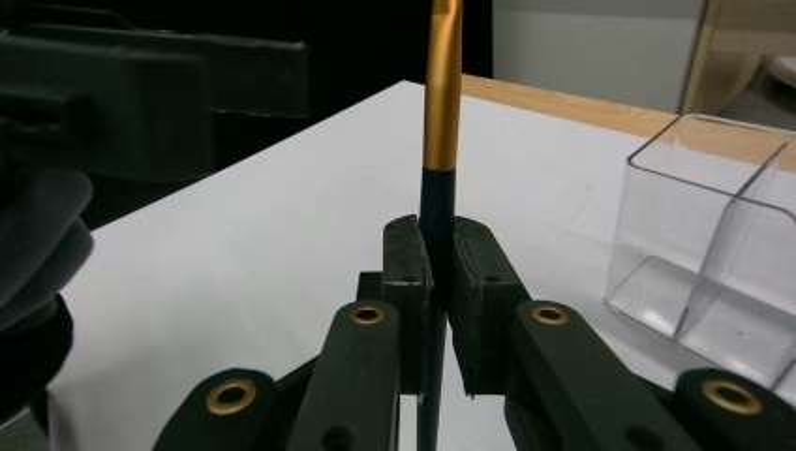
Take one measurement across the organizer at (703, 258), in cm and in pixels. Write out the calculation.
Actual size ≈ 12.1 cm
Edges: (700, 115), (700, 354)
Size in pixels = 354 − 115 = 239 px
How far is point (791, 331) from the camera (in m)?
0.166
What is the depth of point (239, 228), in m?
0.388
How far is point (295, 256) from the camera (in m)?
0.341
